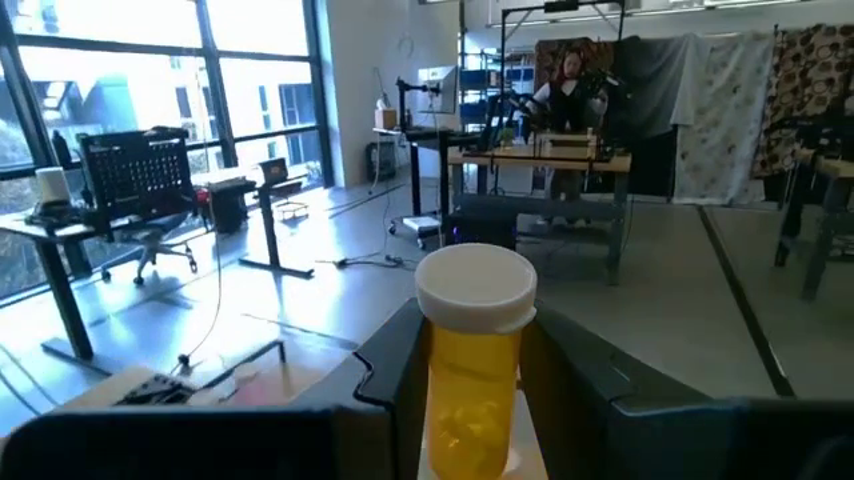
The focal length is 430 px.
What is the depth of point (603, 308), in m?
2.64
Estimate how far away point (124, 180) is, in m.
1.97
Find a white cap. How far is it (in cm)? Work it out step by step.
Position in the image: (475, 278)
Edge pixels: (416, 289), (535, 289)
Size in pixels = 535 - 416 = 119 px
True size: about 2.5 cm
Distance = focal length * true size / size in pixels = 430 * 2.5 / 119 = 9.0 cm
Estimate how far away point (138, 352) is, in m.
2.33
